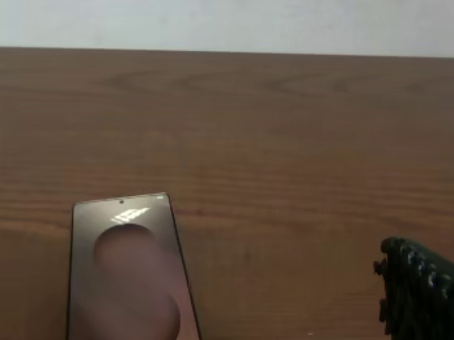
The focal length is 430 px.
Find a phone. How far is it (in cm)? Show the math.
Pixel: (131, 305)
Endpoints: (69, 269), (185, 269)
Span in pixels = 185 - 69 = 116 px
Physical span ~ 7.6 cm
Depth = focal length * physical span / span in pixels = 430 * 7.6 / 116 = 28.2 cm
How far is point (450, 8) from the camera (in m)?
0.637
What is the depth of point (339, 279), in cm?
29.6
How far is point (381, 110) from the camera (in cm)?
51.3
